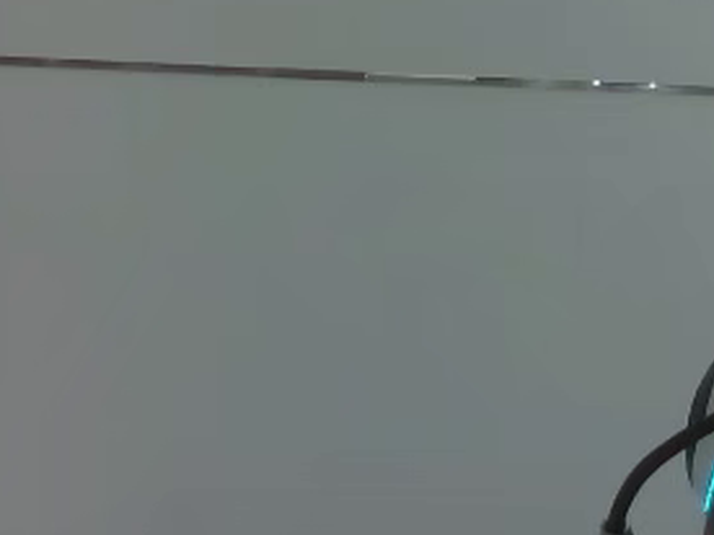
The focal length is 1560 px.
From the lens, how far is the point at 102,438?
835 millimetres

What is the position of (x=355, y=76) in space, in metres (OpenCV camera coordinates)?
(-0.001, -0.097, 0.792)

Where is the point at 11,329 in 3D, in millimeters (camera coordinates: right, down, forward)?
(-173, 31, 818)

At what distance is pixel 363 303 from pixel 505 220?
86 millimetres

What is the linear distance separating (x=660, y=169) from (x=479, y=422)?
0.167m

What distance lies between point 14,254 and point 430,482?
24.6 cm

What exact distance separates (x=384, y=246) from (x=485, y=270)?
0.055 metres

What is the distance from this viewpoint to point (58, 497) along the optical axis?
2.763 feet

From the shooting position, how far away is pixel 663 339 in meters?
0.835

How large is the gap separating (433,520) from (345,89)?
0.241m

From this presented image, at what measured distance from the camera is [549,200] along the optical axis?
0.812 meters

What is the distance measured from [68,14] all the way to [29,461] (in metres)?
0.232

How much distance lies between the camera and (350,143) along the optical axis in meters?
0.801

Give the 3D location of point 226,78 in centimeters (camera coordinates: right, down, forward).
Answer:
(-6.5, -9.4, 79.0)

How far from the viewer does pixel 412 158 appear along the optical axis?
804 millimetres

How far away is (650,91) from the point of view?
0.801 m

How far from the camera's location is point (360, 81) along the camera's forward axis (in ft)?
2.601

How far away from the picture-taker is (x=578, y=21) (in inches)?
31.09
